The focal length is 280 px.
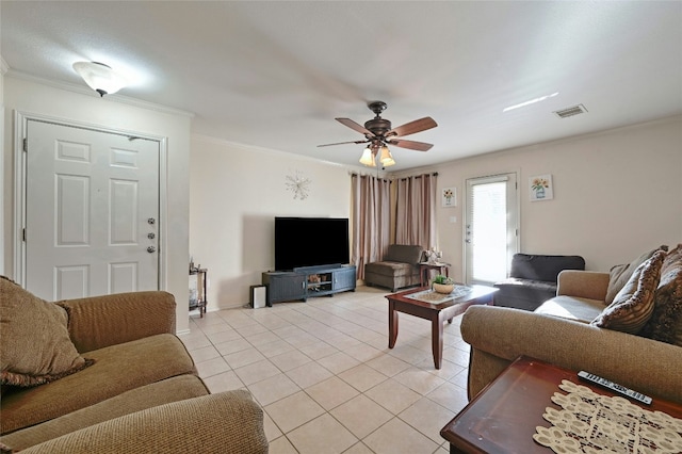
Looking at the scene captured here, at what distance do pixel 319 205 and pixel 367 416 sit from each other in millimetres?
3718

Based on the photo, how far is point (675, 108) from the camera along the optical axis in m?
2.93

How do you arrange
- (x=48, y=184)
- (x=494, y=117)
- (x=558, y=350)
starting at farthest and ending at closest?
(x=494, y=117), (x=48, y=184), (x=558, y=350)

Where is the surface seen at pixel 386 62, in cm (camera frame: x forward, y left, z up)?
(209, -34, 122)

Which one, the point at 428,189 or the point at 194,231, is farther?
the point at 428,189

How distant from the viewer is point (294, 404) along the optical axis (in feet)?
6.13

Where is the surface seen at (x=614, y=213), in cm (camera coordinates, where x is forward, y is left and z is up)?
(357, -346, 17)

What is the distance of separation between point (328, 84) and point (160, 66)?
4.31 ft

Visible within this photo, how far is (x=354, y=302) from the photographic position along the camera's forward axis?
441cm

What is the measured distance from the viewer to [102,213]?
8.69 feet

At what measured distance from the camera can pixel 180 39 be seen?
188cm

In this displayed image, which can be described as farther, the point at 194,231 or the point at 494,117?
the point at 194,231

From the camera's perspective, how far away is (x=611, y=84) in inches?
95.4

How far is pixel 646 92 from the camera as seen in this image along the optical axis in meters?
2.58

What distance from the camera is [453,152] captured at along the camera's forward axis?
15.2 ft

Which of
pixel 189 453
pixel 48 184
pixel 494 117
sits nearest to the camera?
pixel 189 453

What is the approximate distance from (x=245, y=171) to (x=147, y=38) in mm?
2398

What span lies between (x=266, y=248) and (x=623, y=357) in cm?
407

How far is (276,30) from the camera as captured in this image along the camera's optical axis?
69.9 inches

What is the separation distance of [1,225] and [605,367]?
3.91 m

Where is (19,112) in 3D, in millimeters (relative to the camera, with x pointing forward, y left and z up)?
(2305, 2628, 937)

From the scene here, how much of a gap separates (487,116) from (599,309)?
7.00 ft

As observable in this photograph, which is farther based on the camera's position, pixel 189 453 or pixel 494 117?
pixel 494 117
